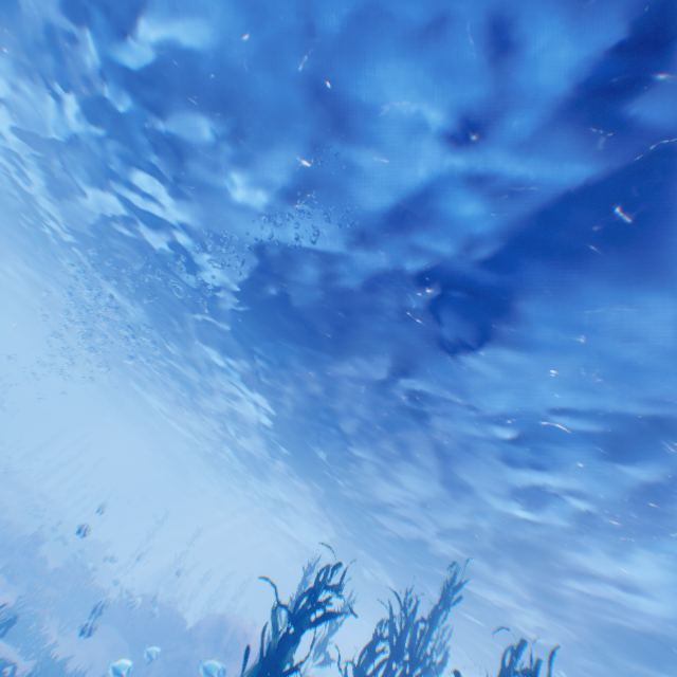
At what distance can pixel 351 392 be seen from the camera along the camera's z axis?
1258 centimetres

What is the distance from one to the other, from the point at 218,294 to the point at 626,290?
12478mm

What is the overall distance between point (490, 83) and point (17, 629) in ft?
79.5

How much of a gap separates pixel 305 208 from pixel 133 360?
24.7 m

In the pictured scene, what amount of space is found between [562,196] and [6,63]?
1809 cm

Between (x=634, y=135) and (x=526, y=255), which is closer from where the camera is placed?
(x=634, y=135)

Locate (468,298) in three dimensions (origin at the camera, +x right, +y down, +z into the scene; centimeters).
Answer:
(291, -89, 761)

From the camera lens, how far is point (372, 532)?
2077cm

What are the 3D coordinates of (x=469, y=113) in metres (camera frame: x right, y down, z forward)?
(2.15, -3.69, 5.56)

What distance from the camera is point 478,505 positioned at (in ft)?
40.9

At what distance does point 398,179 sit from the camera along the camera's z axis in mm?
6844

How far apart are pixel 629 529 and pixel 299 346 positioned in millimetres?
11054

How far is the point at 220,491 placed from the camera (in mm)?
43281

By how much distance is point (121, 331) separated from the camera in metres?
24.2

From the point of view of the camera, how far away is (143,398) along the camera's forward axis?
1347 inches

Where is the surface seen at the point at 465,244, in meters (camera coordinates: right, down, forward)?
(2.60, -1.91, 6.90)

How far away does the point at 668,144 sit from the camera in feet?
15.0

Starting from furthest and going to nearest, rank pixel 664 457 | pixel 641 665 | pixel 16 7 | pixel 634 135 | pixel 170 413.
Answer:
pixel 170 413 → pixel 641 665 → pixel 16 7 → pixel 664 457 → pixel 634 135

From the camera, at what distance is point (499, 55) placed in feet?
16.2

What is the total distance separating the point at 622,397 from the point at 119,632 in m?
27.4

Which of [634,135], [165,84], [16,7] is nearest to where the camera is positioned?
[634,135]

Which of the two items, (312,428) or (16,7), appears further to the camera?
(312,428)

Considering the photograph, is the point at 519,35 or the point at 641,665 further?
the point at 641,665
